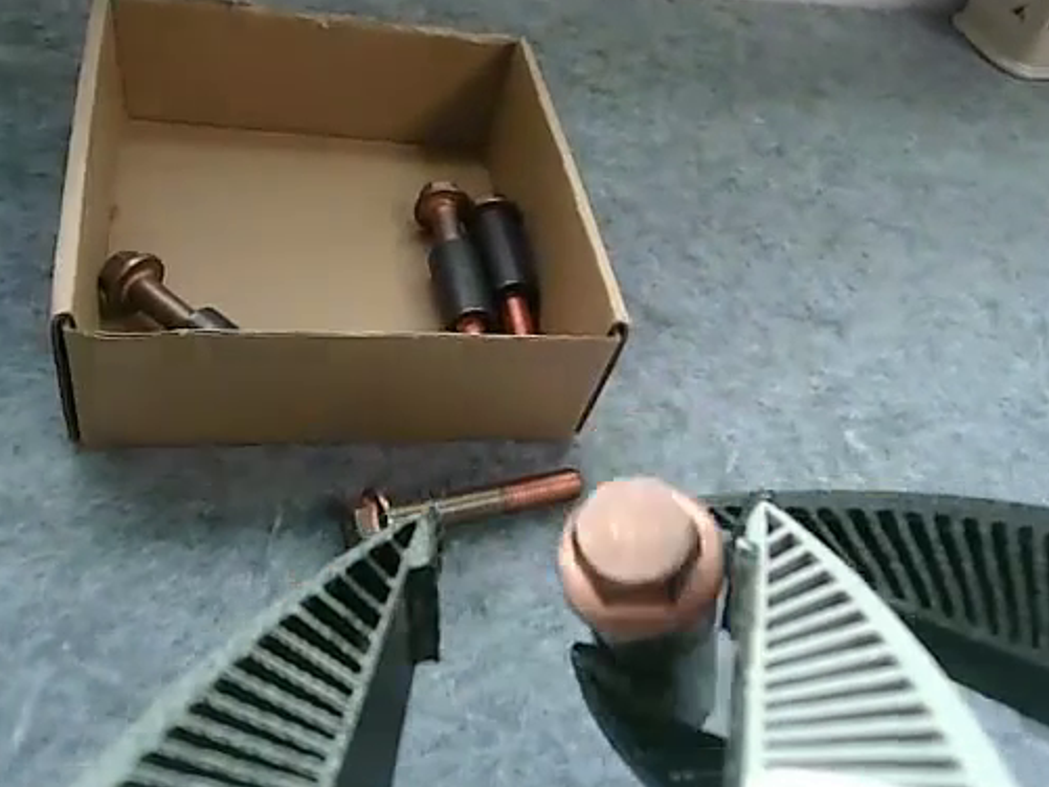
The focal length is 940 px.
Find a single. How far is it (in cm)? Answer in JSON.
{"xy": [151, 291], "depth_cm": 28.0}
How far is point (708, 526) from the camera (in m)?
0.13
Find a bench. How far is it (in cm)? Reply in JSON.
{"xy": [916, 315], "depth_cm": 39.1}
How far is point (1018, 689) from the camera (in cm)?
11.9
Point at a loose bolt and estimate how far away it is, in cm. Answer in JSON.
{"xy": [465, 503], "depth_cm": 27.0}
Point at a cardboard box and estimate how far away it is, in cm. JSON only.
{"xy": [331, 384], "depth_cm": 25.9}
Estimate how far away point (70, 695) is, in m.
0.22
